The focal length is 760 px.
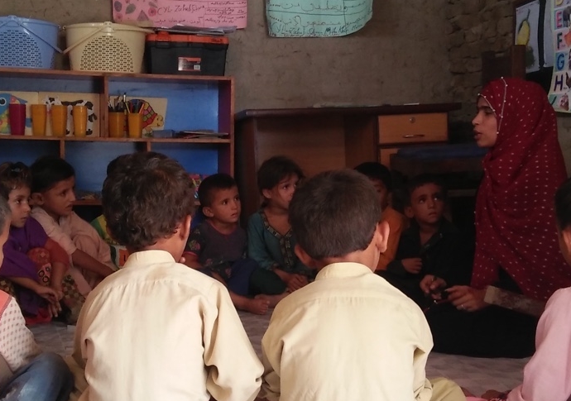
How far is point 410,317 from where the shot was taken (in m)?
1.83

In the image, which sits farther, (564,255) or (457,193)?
(457,193)

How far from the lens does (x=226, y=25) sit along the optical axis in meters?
5.14

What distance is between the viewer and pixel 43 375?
6.56 ft

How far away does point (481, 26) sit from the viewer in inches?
202

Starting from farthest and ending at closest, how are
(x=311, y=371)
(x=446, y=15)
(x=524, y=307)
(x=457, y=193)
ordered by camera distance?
(x=446, y=15), (x=457, y=193), (x=524, y=307), (x=311, y=371)

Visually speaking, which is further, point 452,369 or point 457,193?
point 457,193

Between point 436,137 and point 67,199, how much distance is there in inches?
92.1

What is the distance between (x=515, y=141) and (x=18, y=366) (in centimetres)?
216

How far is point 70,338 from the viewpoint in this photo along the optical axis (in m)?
3.41

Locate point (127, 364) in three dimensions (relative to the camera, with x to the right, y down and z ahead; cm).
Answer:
(-37, 38, 176)

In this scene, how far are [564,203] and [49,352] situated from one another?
1.46m

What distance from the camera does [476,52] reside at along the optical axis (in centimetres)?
522

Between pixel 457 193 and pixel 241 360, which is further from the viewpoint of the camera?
pixel 457 193

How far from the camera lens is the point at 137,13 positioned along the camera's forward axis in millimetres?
4960

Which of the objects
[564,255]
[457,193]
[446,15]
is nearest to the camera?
[564,255]

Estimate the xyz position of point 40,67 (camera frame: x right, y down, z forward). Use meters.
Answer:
(-1.50, -0.81, 4.48)

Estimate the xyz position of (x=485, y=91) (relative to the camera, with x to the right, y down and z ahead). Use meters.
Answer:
(0.85, -0.47, 3.31)

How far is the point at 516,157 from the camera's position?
3.19 m

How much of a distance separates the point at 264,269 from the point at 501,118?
1.44m

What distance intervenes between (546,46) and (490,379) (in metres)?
2.15

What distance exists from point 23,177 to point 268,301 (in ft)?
4.50

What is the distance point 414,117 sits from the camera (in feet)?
15.9
